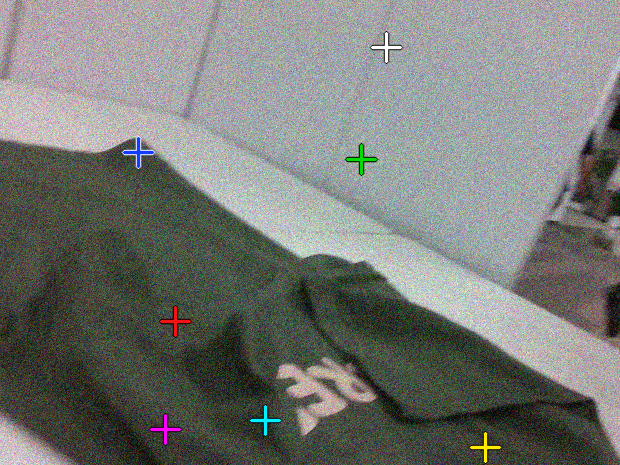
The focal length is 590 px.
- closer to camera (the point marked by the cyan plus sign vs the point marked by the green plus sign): point marked by the cyan plus sign
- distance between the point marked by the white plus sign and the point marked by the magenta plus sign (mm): 899
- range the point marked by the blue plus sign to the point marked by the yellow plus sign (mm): 550
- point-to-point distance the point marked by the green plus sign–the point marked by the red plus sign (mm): 720
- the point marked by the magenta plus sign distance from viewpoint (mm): 283
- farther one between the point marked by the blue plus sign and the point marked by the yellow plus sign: point marked by the blue plus sign
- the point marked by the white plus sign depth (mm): 1047
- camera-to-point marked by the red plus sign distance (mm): 419
